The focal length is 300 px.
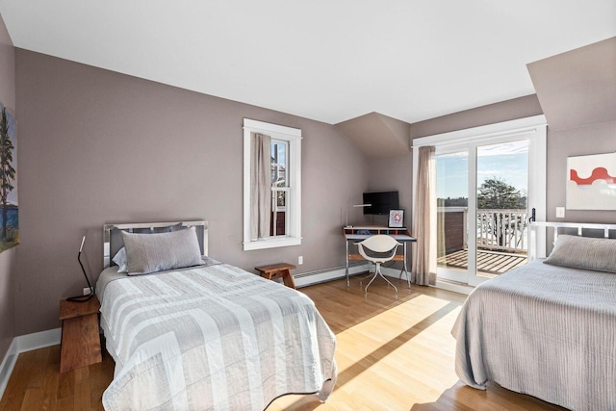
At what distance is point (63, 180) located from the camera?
2717 mm

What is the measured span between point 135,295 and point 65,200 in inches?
56.8

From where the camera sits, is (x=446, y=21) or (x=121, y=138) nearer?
(x=446, y=21)

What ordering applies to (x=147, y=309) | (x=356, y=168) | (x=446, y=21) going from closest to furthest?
(x=147, y=309)
(x=446, y=21)
(x=356, y=168)

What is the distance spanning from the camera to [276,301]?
1.86 m

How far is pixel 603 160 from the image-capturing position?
3148mm

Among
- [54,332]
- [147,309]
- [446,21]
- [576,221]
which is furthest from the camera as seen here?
[576,221]

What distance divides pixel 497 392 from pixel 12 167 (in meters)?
3.93

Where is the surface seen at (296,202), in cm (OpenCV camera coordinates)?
(-17, -4, 450)

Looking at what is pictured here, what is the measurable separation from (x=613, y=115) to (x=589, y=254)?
5.11 feet

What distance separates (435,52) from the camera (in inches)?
103

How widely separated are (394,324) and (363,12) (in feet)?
9.37

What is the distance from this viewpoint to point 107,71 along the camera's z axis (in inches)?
116

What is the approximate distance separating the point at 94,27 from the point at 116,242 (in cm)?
186

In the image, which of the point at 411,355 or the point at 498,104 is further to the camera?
the point at 498,104

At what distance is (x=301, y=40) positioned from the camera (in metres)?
2.44

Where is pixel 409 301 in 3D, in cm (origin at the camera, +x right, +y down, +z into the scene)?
(130, 124, 384)

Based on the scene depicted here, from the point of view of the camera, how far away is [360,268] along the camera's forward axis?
211 inches

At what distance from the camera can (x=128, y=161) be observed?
10.0 ft

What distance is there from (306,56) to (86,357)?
3.10 metres

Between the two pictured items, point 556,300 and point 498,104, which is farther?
point 498,104

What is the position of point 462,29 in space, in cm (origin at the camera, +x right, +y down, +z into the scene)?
(118, -134, 228)

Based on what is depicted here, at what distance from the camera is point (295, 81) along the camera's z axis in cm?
324
